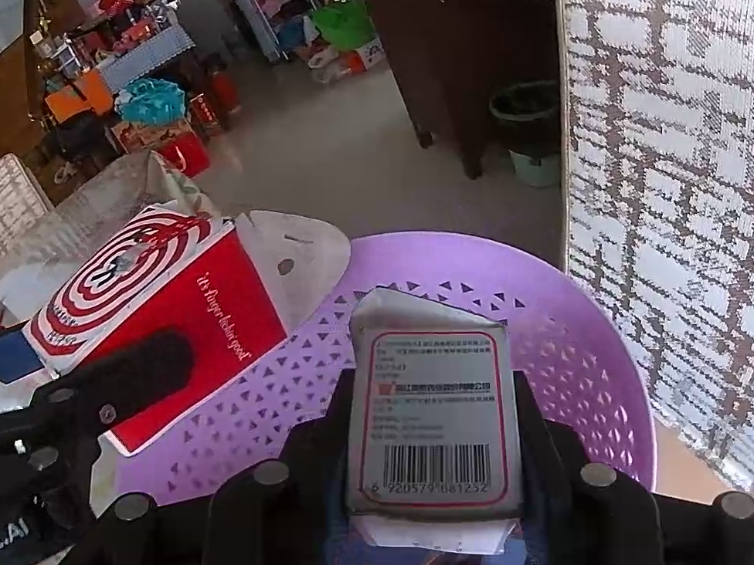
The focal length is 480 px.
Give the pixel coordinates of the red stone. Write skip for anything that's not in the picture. skip
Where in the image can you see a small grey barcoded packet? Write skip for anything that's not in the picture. (434, 414)
